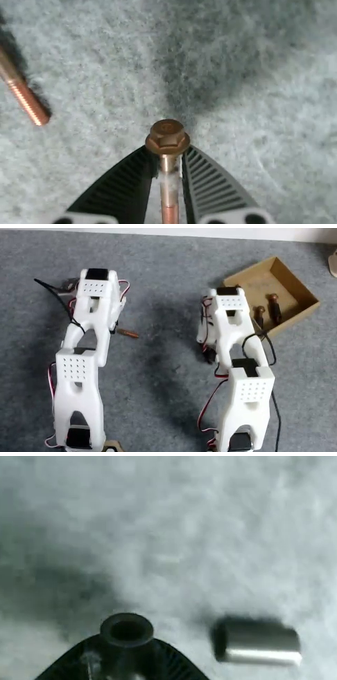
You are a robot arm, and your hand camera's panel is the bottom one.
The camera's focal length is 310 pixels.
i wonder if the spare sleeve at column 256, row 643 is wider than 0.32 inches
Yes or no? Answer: yes
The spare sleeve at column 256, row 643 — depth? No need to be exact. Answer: 0.13 meters or so.
